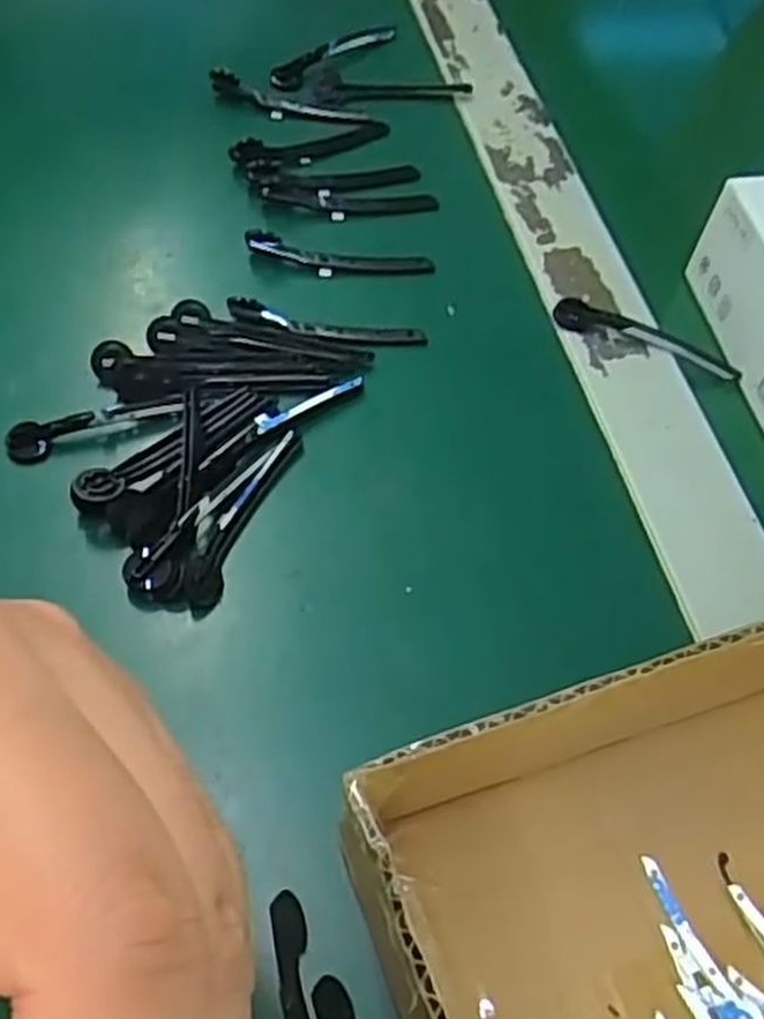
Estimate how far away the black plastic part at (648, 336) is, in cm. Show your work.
Edges: (553, 309), (740, 372)
True size ≈ 7.6 cm
Apparent size = √((740 − 553)² + (372 − 309)²) = 197 px
Focal length ≈ 890 px
Depth = focal length × true size / apparent size = 890 × 7.6 / 197 = 34.3 cm
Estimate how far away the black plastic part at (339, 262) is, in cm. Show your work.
Edges: (244, 242), (432, 273)
True size ≈ 7.4 cm
Apparent size = √((432 − 244)² + (273 − 242)²) = 191 px
Depth = focal length × true size / apparent size = 890 × 7.4 / 191 = 34.5 cm
